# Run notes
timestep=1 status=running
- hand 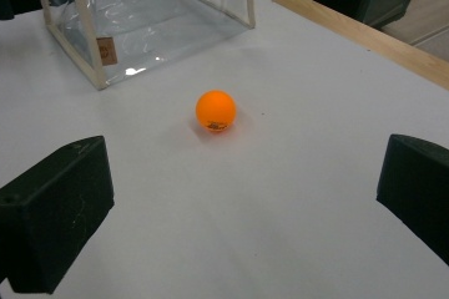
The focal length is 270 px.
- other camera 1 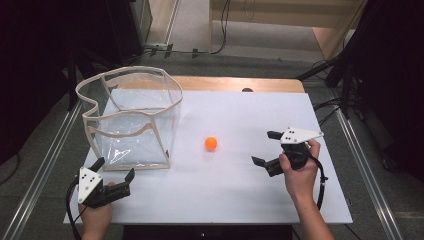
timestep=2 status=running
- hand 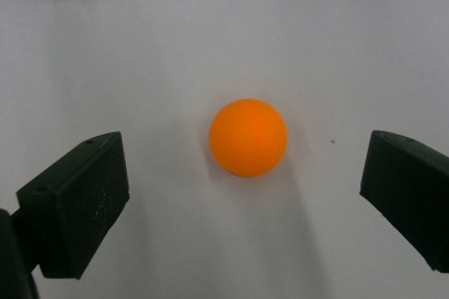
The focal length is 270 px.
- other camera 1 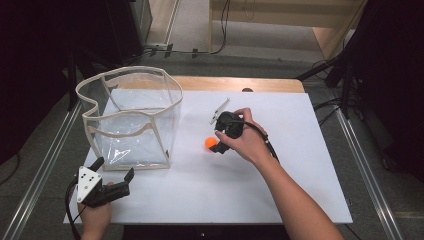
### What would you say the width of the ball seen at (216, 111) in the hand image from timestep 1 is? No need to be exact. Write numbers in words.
four centimetres

